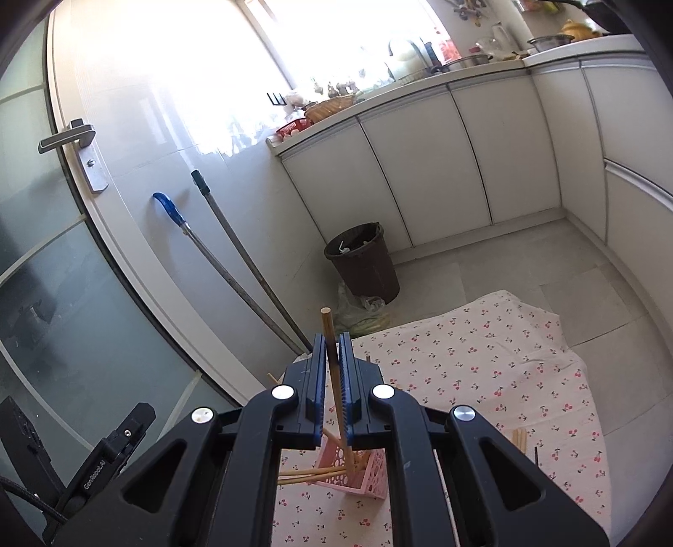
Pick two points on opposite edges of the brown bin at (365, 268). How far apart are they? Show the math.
Physical span ≈ 21.6 cm
Edges: (339, 274), (390, 259)
Span in the image = √((390 - 339)² + (274 - 259)²) = 53 px
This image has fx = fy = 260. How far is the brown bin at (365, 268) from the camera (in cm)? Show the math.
Distance = focal length · physical span / span in the image = 260 · 21.6 / 53 = 106.0 cm
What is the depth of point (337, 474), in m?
0.267
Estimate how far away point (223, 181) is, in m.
0.758
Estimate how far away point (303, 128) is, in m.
1.062
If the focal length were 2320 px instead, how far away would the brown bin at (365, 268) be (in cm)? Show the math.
Distance = focal length · physical span / span in the image = 2320 · 21.6 / 53 = 945.5 cm
